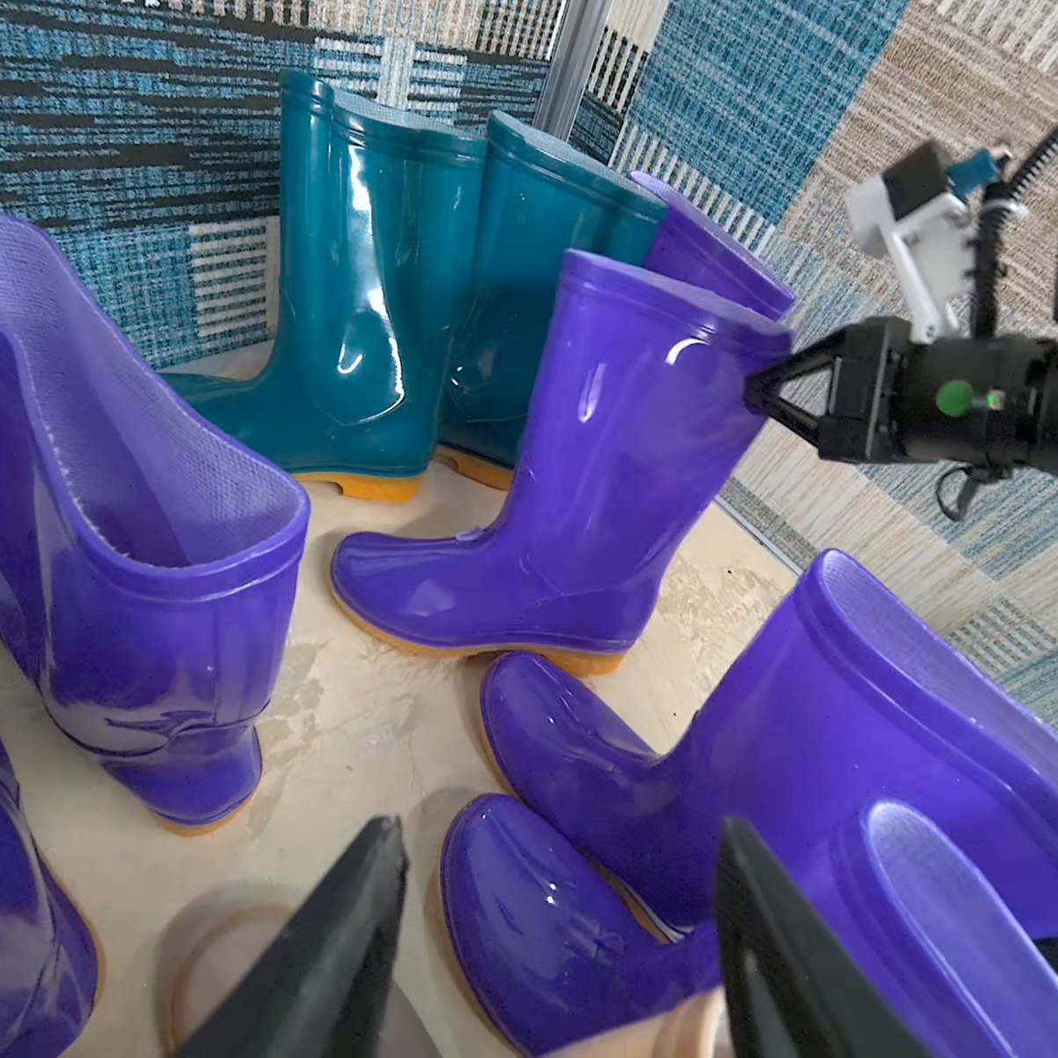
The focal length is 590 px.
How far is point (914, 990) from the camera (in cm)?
16.0
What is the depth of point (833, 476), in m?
0.701
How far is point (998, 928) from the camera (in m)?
0.168
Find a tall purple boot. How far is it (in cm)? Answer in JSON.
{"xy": [597, 477], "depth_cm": 39.2}
